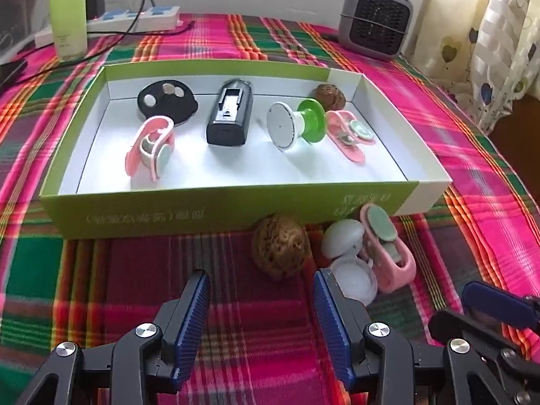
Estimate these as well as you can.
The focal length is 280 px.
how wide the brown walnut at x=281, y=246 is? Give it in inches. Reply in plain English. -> In reality, the brown walnut at x=281, y=246 is 1.1 inches wide.
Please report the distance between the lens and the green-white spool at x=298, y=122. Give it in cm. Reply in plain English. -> Relative to the camera, the green-white spool at x=298, y=122 sits at a depth of 18.1 centimetres.
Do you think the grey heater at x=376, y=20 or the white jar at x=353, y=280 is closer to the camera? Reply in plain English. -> Of the two, the grey heater at x=376, y=20 and the white jar at x=353, y=280, the one nearest the camera is the white jar.
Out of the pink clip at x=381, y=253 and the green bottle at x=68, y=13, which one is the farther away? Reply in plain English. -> Comparing the green bottle at x=68, y=13 and the pink clip at x=381, y=253, the more distant object is the green bottle.
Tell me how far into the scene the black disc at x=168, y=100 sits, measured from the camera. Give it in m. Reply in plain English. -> The depth of the black disc at x=168, y=100 is 0.191 metres.
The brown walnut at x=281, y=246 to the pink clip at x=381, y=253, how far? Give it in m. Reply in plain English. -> The pink clip at x=381, y=253 lies at a distance from the brown walnut at x=281, y=246 of about 0.055 metres.
